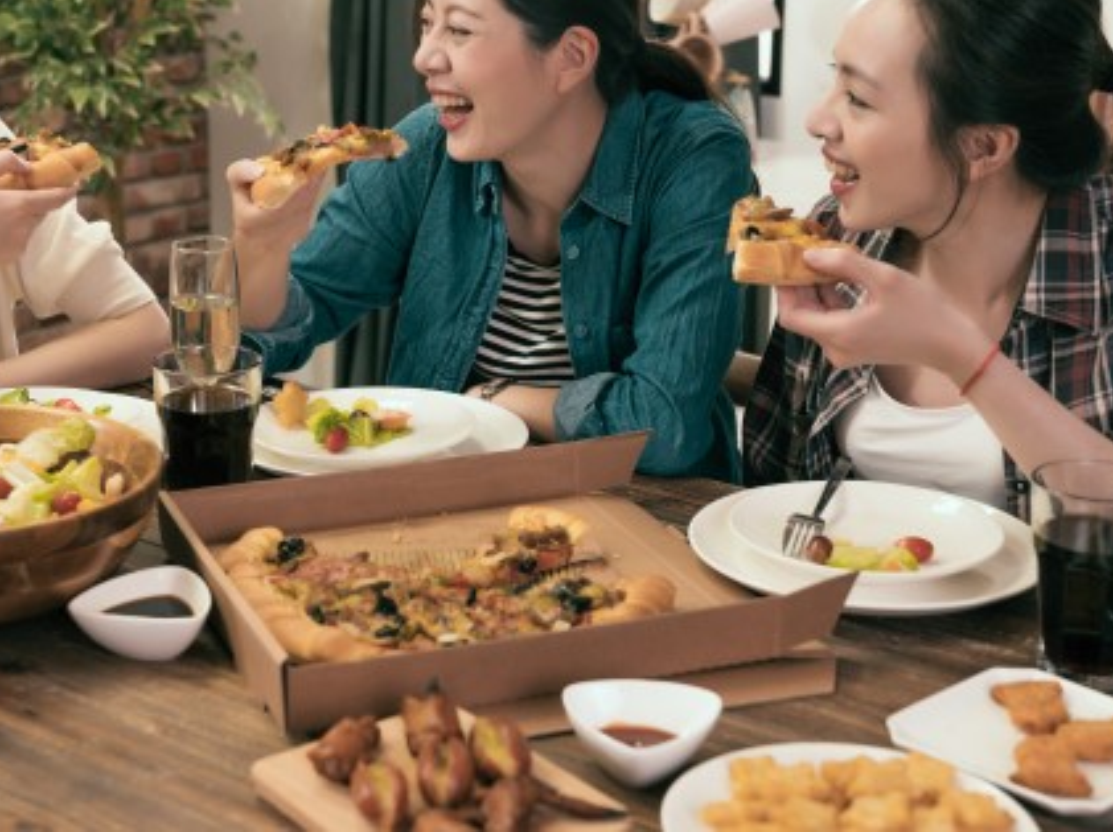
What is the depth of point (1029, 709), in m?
1.438
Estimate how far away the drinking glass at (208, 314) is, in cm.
199.9
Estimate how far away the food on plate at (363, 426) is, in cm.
211.1
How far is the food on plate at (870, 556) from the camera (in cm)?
173.8
